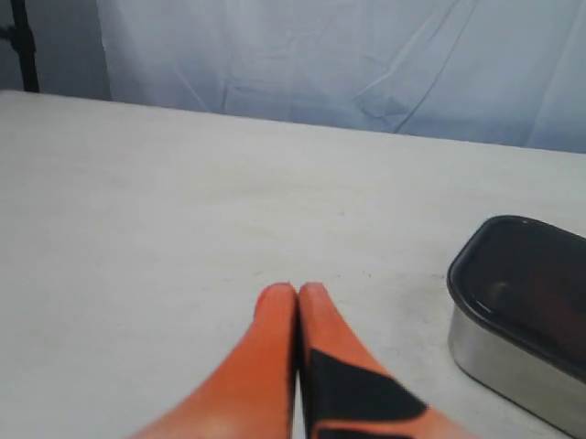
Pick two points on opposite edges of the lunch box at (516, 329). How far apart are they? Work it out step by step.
Real size ≈ 15.1 cm
Opposite edges: (516, 216), (516, 403)
Size in pixels = 403 - 216 = 187 px
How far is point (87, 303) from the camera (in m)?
0.354
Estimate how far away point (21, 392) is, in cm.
28.9
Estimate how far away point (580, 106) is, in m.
0.731
